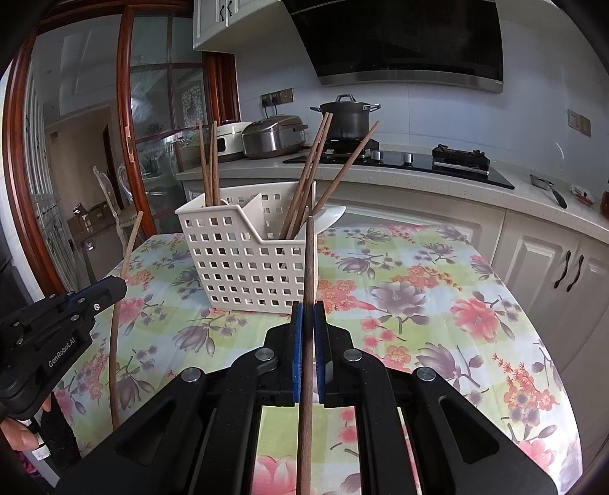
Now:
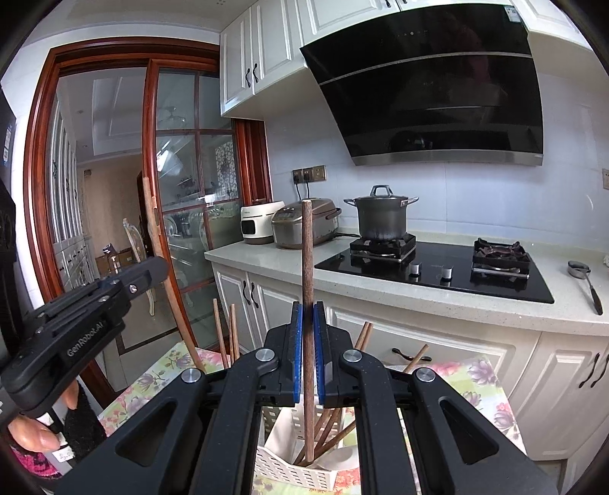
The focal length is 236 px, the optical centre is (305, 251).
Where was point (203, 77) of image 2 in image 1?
[176, 18]
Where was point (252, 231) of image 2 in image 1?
[222, 149]
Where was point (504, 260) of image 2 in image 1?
[463, 155]
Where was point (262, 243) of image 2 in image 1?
[232, 159]
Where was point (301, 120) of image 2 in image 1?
[271, 50]
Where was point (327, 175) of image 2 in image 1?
[295, 97]
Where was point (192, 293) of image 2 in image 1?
[163, 219]
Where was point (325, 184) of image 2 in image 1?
[293, 104]
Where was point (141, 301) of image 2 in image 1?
[114, 249]
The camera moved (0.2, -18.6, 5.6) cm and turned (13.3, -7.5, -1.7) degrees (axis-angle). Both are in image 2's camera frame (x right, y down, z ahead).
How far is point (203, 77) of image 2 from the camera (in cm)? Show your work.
Same point in image 1: (176, 18)
Lens distortion: too large to triangulate
Depth by eye ≈ 120.6 cm
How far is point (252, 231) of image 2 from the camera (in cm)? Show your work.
Same point in image 1: (222, 149)
Lens distortion: too large to triangulate
Depth by eye ≈ 128.3 cm
